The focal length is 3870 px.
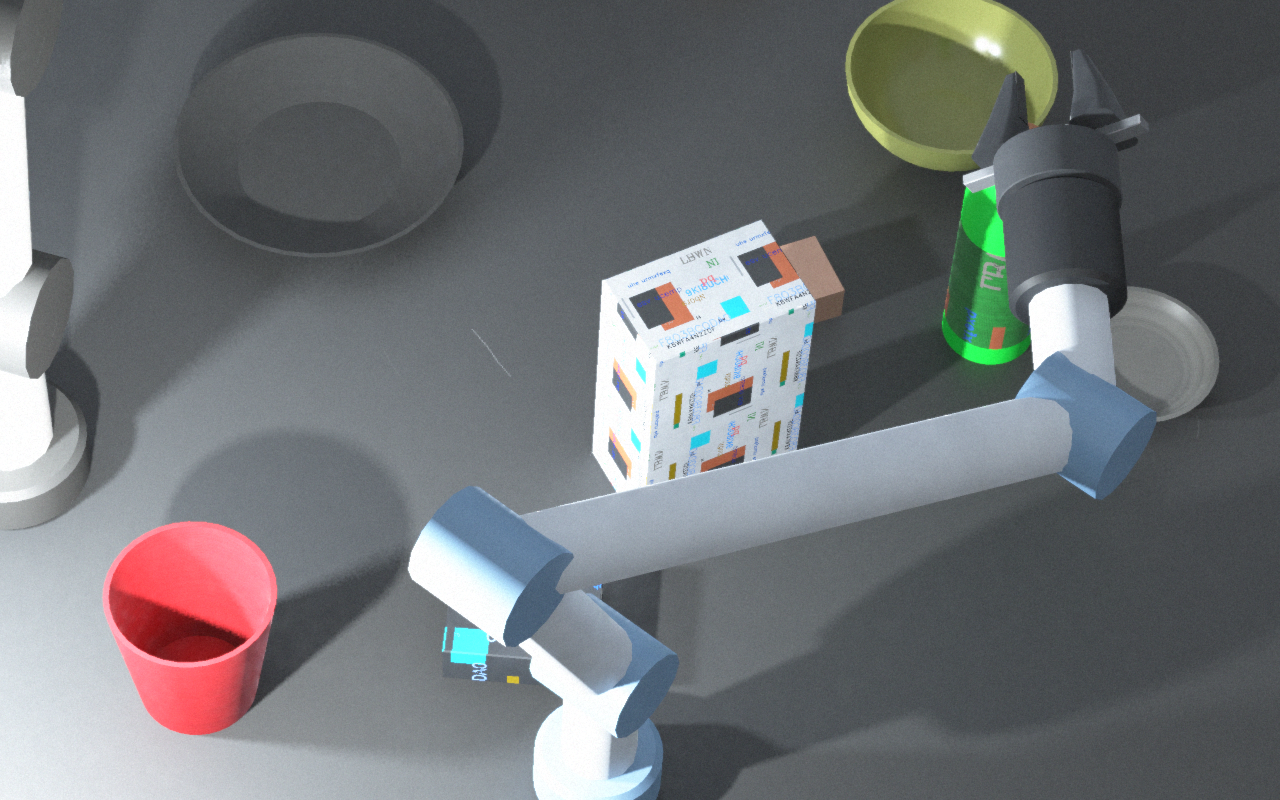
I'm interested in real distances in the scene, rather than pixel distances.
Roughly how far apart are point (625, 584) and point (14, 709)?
1.121ft

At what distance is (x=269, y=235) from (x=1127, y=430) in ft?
1.985

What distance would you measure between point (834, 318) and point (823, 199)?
89 mm

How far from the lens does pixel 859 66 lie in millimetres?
2341

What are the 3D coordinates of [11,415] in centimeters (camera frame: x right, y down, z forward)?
(-34.1, 0.8, 210.0)

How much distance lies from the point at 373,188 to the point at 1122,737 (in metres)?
0.558

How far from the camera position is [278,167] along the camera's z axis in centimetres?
231.2

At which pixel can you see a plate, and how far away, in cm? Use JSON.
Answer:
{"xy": [318, 145], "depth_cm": 232.3}

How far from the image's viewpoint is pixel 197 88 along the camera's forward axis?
2318 mm

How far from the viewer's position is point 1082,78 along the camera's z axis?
1998 mm

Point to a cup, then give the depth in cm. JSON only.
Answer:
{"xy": [191, 620], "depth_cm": 210.9}

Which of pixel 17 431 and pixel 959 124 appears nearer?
pixel 17 431

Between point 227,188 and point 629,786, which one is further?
point 227,188

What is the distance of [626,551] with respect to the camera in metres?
1.787

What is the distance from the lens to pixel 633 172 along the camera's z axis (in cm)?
232.6

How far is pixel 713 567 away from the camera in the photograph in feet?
7.100

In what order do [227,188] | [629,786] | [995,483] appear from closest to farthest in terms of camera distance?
[995,483]
[629,786]
[227,188]

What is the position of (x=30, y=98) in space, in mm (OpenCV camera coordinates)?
(-368, -182, 2340)

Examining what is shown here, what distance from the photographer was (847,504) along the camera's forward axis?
1.839m
